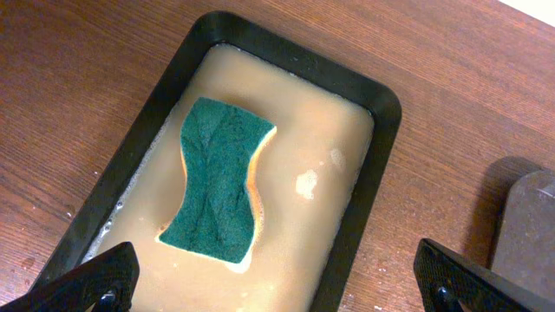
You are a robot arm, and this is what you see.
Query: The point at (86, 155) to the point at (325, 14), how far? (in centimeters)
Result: 27 cm
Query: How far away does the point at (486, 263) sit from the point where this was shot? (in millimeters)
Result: 260 mm
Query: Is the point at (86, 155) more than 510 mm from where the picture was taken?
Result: Nope
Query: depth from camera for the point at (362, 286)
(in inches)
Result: 9 in
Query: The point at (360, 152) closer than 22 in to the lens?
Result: Yep
